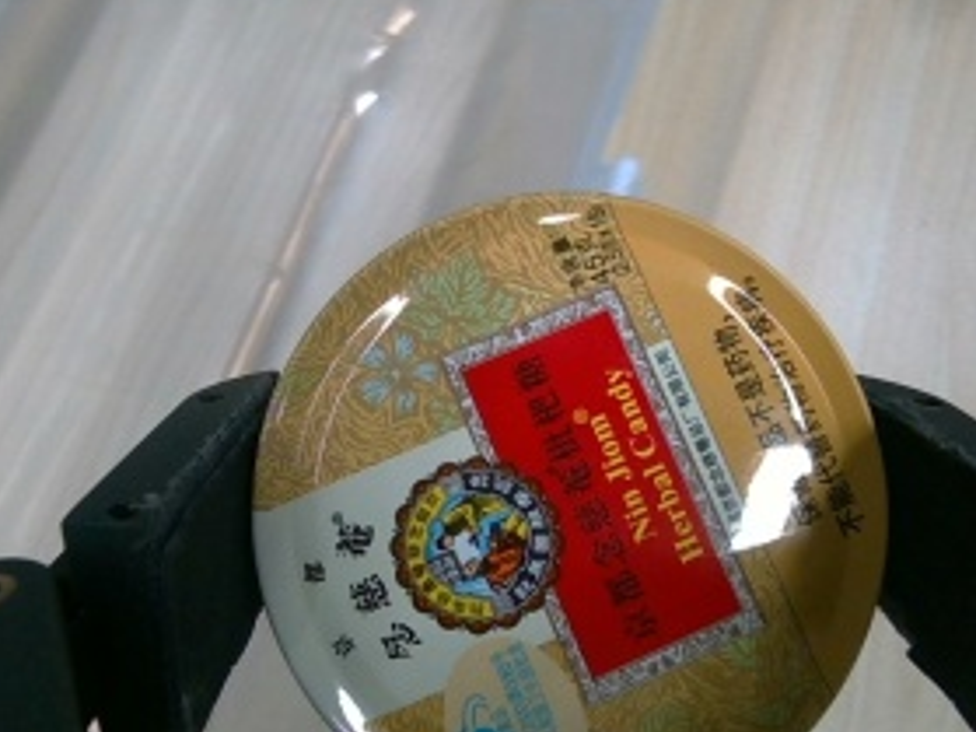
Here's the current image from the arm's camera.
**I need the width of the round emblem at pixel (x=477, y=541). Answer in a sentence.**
The round emblem at pixel (x=477, y=541) is approximately 16 mm in width.

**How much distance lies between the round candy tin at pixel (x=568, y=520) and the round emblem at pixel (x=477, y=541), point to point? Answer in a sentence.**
The round candy tin at pixel (x=568, y=520) and the round emblem at pixel (x=477, y=541) are 9 mm apart.

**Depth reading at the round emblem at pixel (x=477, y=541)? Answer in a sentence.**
The camera is separated from the round emblem at pixel (x=477, y=541) by 77 mm.

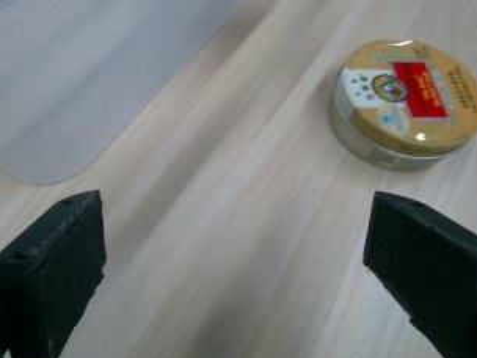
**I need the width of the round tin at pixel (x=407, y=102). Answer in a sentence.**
The round tin at pixel (x=407, y=102) is approximately 66 mm in width.

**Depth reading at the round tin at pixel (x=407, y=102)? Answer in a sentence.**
The camera is separated from the round tin at pixel (x=407, y=102) by 162 mm.

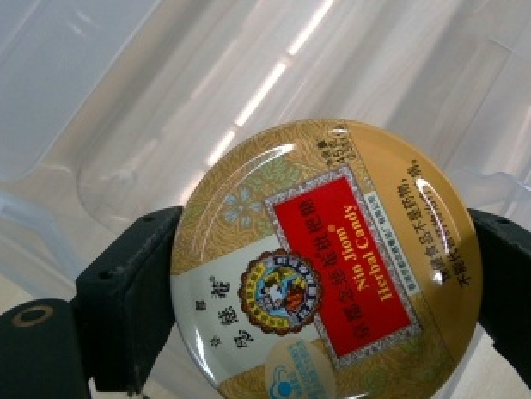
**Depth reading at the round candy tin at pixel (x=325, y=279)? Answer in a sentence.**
The camera is separated from the round candy tin at pixel (x=325, y=279) by 78 mm.

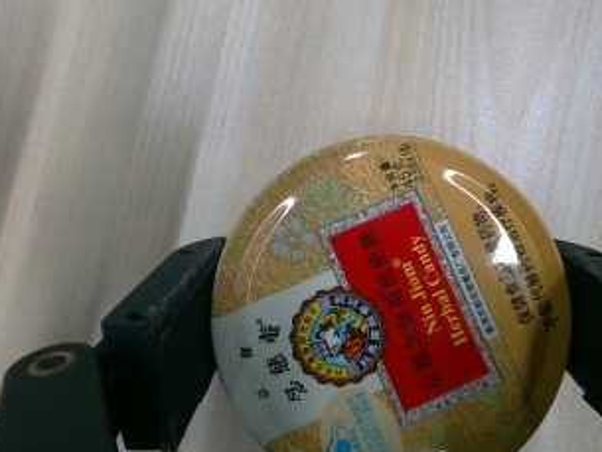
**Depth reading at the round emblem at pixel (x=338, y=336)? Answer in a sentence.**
The camera is separated from the round emblem at pixel (x=338, y=336) by 72 mm.

